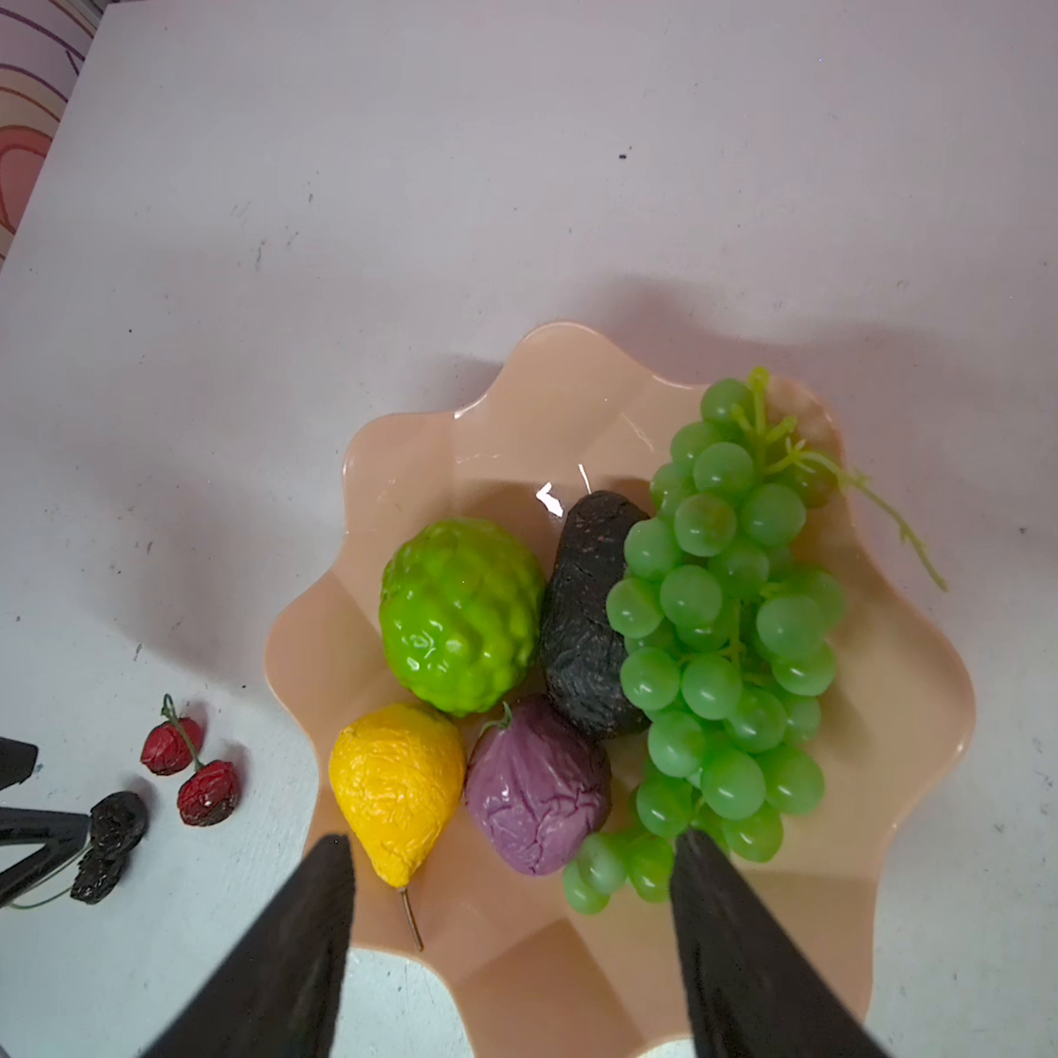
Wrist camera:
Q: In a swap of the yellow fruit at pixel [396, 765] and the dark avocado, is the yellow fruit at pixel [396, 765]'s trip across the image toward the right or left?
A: right
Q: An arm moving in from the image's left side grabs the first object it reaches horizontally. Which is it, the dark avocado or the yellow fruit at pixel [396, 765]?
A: the yellow fruit
